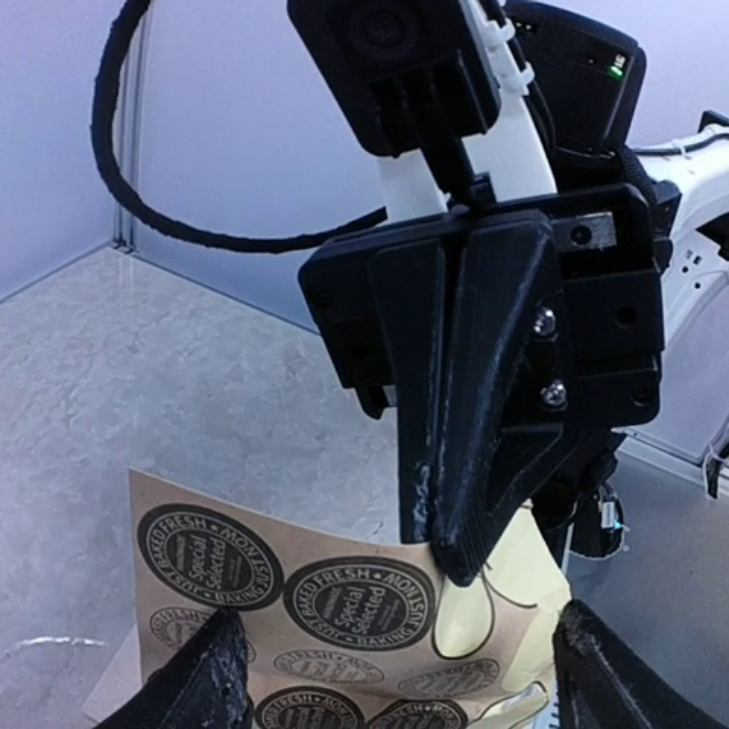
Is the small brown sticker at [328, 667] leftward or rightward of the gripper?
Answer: Left.
